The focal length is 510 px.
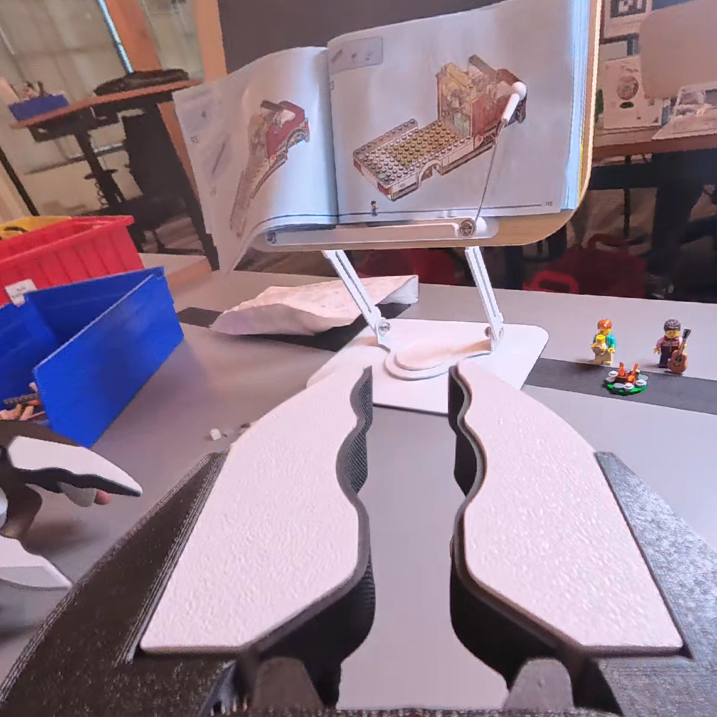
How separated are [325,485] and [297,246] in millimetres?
413

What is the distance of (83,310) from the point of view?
768 mm

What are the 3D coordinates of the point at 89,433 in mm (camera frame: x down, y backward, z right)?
(80, -546, -270)

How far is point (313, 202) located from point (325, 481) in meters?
0.353

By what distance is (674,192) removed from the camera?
69.88 inches

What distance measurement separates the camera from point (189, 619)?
2.60 inches

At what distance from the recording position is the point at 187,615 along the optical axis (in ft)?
0.218

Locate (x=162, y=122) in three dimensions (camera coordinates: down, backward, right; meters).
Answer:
(-1.465, -3.504, -1.203)

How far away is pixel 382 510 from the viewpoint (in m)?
0.357

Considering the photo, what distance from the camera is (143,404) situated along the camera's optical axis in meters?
0.605

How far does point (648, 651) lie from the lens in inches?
2.21

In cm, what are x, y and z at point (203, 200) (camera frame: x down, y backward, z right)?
(-15.2, -53.7, -14.8)

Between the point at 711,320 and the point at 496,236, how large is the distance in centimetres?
26.7

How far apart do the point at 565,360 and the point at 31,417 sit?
602 millimetres

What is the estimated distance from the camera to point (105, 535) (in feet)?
1.368

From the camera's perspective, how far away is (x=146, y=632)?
0.065 meters
